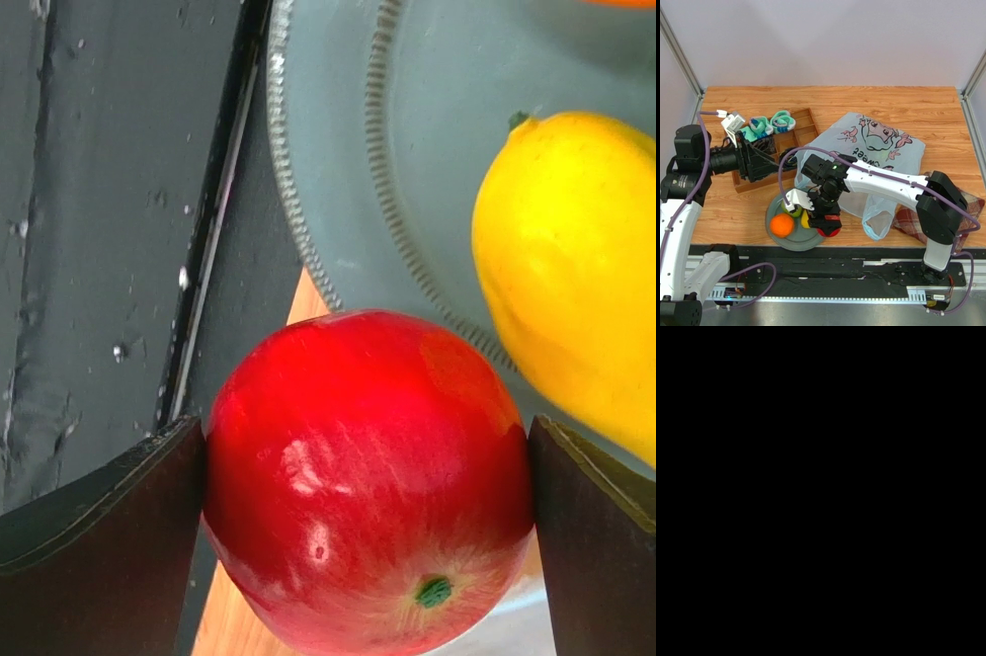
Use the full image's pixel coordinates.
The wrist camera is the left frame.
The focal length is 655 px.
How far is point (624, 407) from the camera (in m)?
0.152
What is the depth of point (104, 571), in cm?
9.4
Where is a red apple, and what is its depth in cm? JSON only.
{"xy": [371, 457], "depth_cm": 12.1}
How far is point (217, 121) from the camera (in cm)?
20.8
